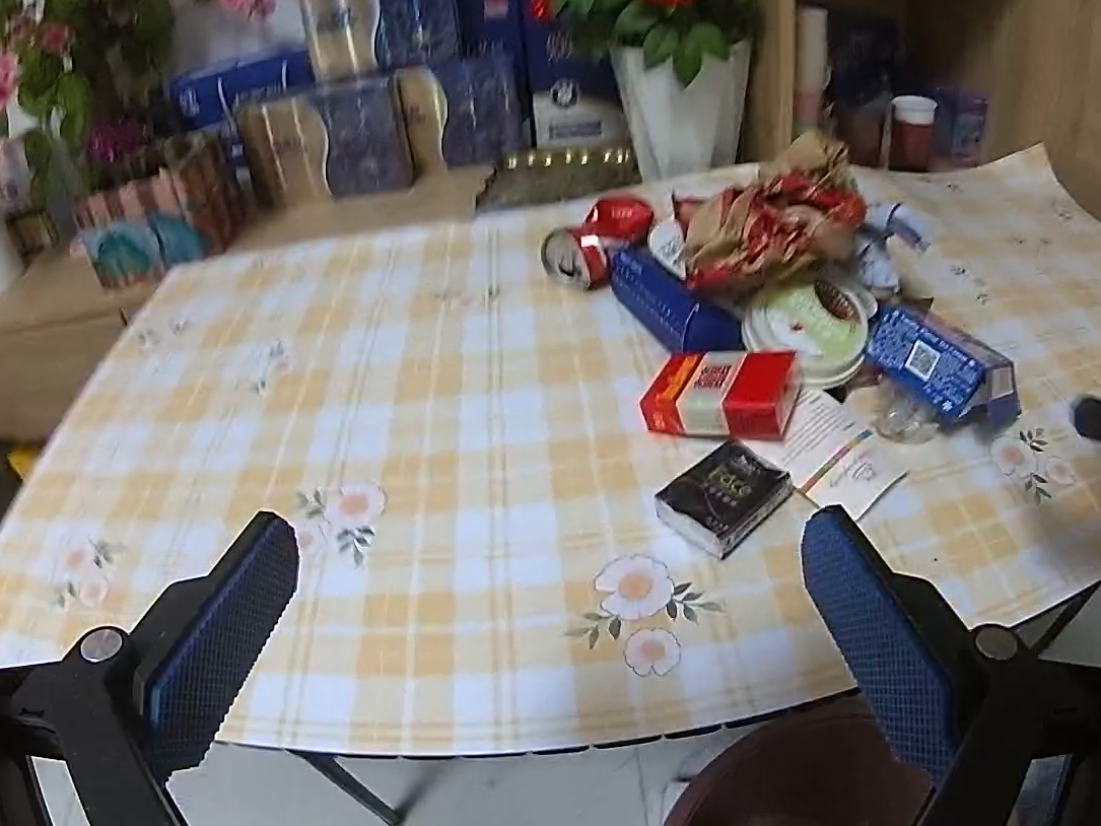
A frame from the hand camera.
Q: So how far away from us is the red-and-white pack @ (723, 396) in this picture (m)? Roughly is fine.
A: 0.35 m.
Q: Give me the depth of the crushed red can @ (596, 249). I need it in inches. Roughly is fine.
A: 20 in.
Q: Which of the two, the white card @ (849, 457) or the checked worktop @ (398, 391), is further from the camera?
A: The checked worktop.
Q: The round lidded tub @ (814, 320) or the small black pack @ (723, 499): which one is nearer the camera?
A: The small black pack.
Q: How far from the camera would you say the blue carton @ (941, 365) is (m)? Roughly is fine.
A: 0.33 m.
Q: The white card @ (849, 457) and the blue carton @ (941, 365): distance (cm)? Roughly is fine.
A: 8 cm.
